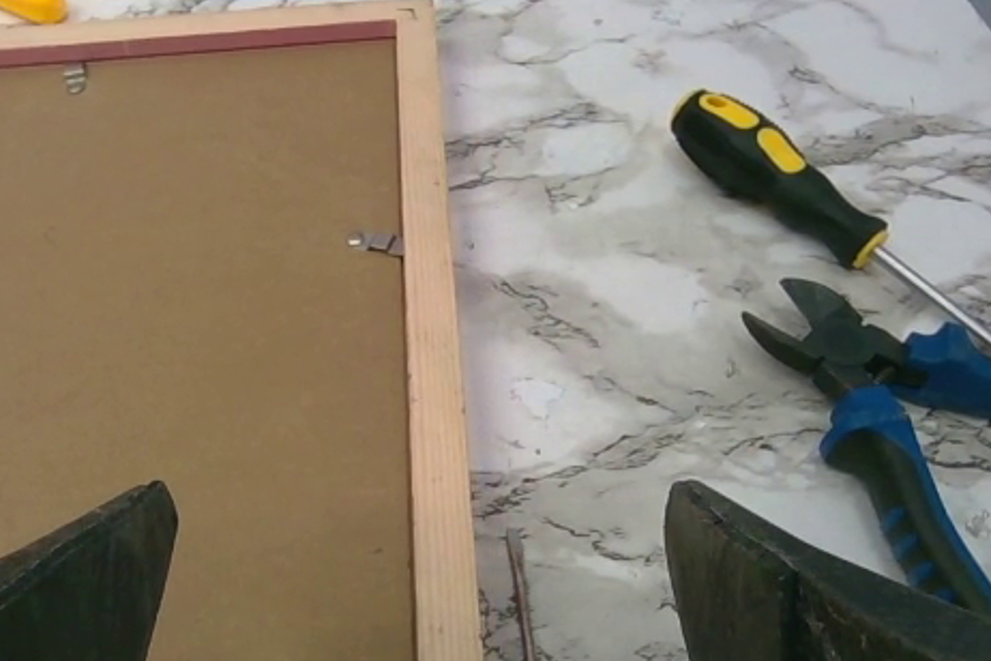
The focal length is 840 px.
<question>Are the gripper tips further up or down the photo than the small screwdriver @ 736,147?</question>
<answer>down</answer>
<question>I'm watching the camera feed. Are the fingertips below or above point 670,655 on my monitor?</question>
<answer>above</answer>
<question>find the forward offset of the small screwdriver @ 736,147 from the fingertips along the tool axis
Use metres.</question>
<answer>0.163m</answer>
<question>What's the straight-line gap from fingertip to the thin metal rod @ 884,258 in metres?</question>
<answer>0.199m</answer>
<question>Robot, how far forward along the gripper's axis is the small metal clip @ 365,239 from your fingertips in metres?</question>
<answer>0.138m</answer>
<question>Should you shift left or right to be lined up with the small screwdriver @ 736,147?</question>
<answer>right</answer>
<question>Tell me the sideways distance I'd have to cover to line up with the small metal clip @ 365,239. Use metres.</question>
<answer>0.020m to the left</answer>
